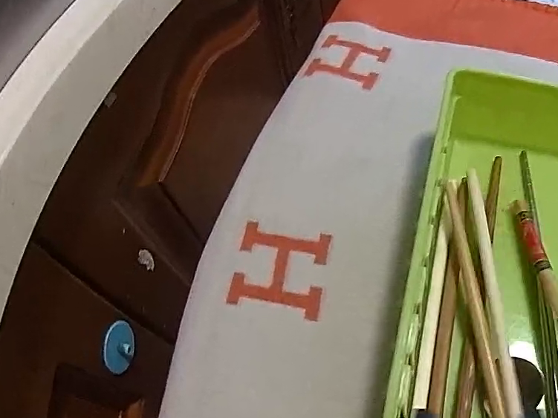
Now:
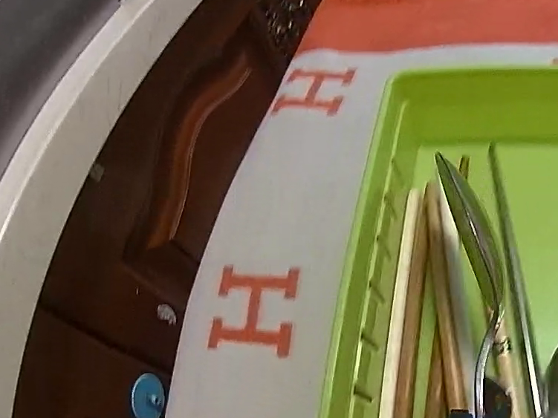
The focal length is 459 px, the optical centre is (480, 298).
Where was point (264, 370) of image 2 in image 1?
[290, 332]
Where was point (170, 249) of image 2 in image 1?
[157, 191]
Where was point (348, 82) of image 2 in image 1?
[383, 60]
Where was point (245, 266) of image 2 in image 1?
[271, 225]
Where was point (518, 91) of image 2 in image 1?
out of view
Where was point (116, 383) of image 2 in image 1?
[91, 327]
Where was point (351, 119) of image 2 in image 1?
[385, 98]
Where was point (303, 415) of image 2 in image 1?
[332, 381]
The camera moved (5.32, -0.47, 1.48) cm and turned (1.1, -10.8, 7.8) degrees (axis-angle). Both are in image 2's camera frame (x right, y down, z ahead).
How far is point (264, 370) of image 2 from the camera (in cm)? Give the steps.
Same point in image 1: (290, 332)
Lens distortion: too large to triangulate
Depth by eye ~ 18.8 cm
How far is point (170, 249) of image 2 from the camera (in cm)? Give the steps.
Same point in image 1: (157, 191)
Lens distortion: too large to triangulate
Depth by eye ~ 30.1 cm
